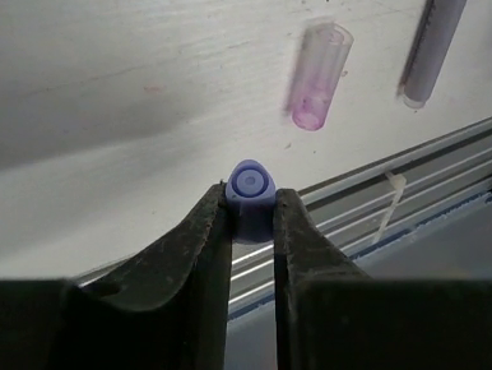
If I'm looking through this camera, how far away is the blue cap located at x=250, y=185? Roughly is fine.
Maybe 13 centimetres.

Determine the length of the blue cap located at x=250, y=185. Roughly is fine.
About 2 centimetres.

